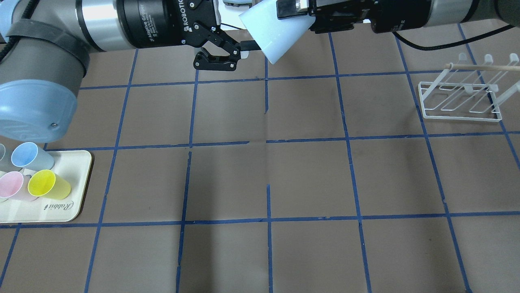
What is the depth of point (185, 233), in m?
0.782
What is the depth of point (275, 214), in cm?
79.4
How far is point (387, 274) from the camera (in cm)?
71.6
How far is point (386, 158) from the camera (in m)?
0.840
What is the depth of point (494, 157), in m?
0.827
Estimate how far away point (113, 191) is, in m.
0.843
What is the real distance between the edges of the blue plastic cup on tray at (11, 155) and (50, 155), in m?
0.093
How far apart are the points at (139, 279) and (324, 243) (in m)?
0.494
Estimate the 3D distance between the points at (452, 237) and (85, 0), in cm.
91.2
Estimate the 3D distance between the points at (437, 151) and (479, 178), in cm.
12.5
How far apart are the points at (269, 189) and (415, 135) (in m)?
0.474
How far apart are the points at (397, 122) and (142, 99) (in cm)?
84.4
